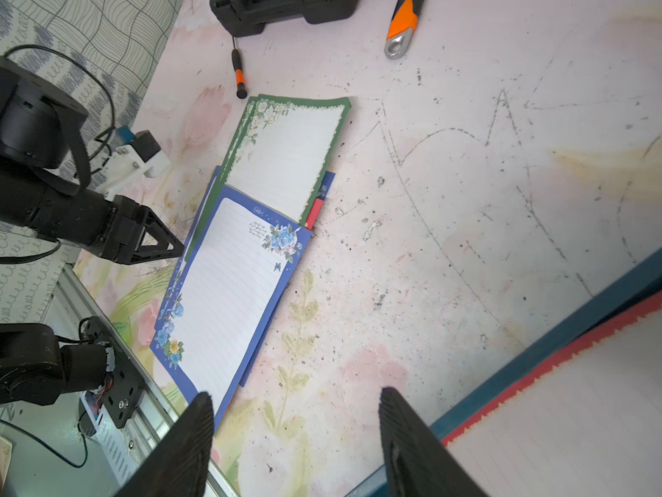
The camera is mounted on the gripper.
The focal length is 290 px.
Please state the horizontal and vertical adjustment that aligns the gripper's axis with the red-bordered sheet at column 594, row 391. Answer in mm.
185 millimeters right, then 67 millimeters down
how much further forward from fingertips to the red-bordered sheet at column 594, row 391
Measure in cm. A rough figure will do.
6 centimeters
